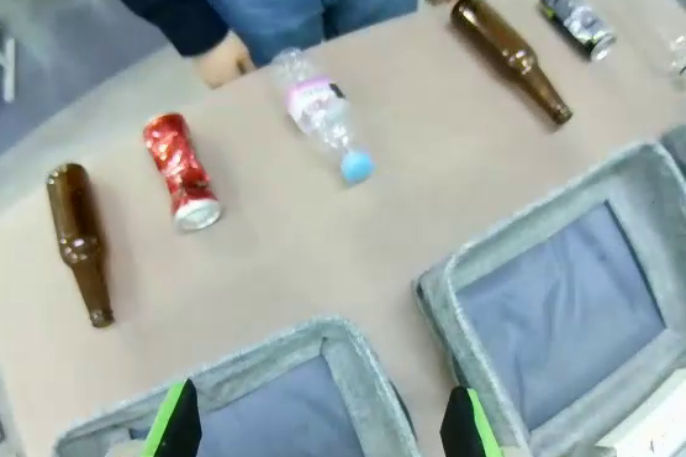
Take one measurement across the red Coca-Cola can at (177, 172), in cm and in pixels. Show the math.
True size: about 4.0 cm
Opposite edges: (164, 178), (200, 164)
Apparent size = sqrt((200 - 164)^2 + (178 - 164)^2) = 39 px
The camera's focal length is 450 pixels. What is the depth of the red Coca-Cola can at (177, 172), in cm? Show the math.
Distance from the camera = focal length * true size / apparent size = 450 * 4.0 / 39 = 46.2 cm
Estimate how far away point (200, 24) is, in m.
0.52
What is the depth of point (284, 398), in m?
0.42
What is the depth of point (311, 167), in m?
0.47
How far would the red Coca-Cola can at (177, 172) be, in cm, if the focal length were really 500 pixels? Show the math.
Distance from the camera = focal length * true size / apparent size = 500 * 4.0 / 39 = 51.3 cm
